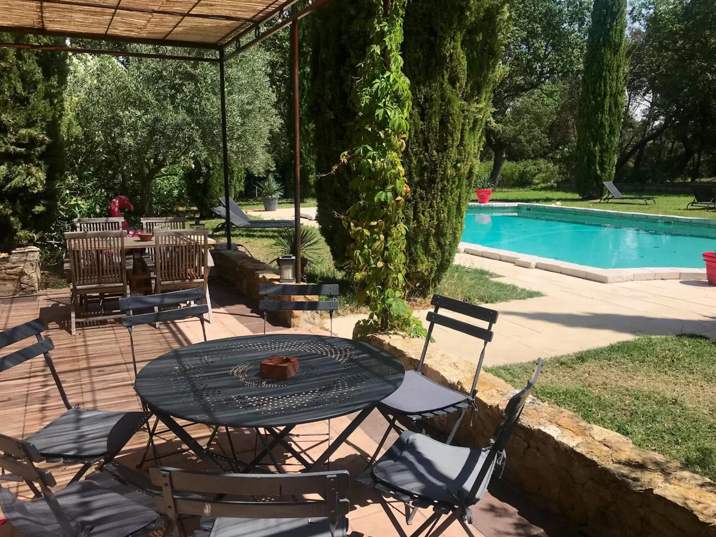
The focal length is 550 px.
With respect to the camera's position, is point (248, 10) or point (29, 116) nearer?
point (248, 10)

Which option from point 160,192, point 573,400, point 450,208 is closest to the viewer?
point 573,400

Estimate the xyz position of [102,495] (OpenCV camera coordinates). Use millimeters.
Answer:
(-927, 824, 1982)

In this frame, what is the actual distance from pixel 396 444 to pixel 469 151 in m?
4.62

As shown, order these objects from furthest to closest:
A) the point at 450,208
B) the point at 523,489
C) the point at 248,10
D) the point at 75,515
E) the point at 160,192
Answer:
the point at 160,192
the point at 450,208
the point at 248,10
the point at 523,489
the point at 75,515

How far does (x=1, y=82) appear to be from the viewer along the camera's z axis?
6724 mm

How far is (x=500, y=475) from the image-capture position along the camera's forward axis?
2.29m

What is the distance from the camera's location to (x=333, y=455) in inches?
118

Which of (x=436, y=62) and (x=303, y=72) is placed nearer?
(x=436, y=62)

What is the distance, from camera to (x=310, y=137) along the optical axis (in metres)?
7.46

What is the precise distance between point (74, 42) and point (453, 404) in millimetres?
14565

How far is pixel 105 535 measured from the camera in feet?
5.71

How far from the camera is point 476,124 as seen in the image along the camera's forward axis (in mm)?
6411

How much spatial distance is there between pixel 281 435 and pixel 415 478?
0.57 meters

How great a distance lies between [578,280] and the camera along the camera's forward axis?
7.56 metres

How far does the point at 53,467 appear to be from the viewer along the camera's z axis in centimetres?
288

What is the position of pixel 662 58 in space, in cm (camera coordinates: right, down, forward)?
(1270, -877, 2282)

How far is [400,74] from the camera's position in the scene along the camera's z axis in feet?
12.7

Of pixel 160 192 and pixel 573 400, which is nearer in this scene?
pixel 573 400

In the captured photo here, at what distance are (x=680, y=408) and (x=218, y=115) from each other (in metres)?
9.54

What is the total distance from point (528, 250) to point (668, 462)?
1092cm

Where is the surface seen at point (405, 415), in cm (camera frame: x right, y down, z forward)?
(22, 69, 256)

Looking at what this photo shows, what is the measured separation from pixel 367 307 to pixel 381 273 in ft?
6.96
